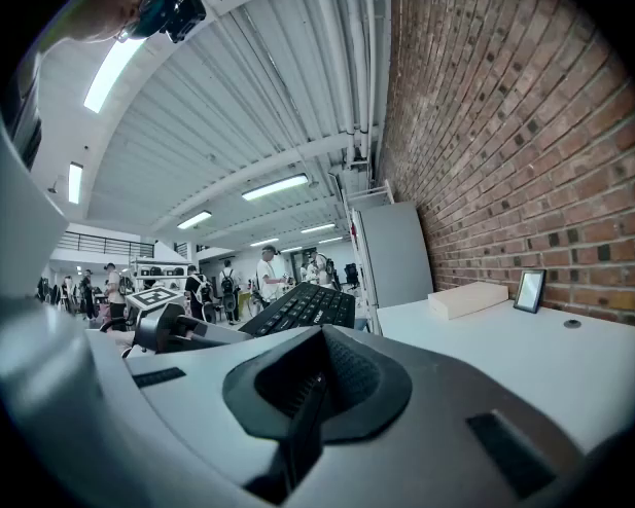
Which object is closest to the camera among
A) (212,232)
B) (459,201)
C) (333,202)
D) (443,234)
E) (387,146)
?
(459,201)

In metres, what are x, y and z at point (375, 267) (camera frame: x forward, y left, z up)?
(1.264, -0.487, -0.119)

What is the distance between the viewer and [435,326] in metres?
0.49

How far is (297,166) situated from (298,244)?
2.60m

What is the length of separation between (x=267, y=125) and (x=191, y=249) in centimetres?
496.7

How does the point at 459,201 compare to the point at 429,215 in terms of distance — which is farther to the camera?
the point at 429,215

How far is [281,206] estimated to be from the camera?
410.3 cm

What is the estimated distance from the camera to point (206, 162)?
6.684 feet

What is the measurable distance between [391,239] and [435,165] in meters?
0.67

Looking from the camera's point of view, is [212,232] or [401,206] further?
[212,232]

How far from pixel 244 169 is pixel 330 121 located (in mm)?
1619

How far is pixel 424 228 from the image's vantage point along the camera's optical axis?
1.25 m

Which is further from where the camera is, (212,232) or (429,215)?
(212,232)

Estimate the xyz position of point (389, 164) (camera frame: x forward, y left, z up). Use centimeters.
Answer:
(173.1, -93.2, 117.1)

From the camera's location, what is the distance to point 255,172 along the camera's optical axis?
2.32 metres

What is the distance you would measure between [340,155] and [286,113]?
122.5cm

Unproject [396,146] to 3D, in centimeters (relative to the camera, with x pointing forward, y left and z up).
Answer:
(134.0, -84.0, 114.7)

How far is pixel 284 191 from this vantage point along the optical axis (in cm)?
342.8

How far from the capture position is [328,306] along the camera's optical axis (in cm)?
31.4

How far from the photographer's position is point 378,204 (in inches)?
81.42

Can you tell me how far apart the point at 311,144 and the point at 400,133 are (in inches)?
53.82

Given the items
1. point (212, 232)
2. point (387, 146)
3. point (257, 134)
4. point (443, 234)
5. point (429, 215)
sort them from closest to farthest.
point (443, 234), point (429, 215), point (387, 146), point (257, 134), point (212, 232)

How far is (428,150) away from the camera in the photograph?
83.2 cm
